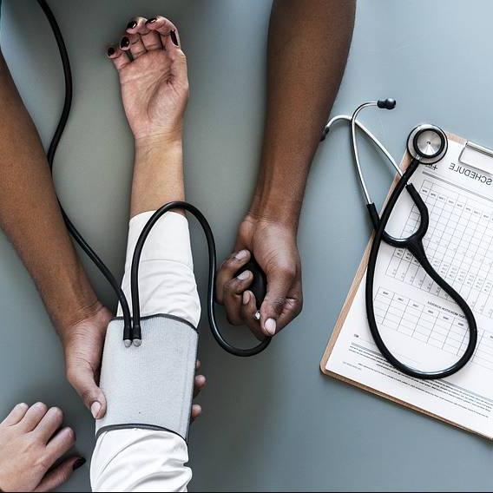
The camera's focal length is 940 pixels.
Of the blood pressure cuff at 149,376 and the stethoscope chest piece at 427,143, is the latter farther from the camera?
yes
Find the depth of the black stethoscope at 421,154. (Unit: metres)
1.125
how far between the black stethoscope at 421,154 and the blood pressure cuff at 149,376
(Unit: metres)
0.421
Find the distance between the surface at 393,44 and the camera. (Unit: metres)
1.158
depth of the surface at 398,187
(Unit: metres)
1.115
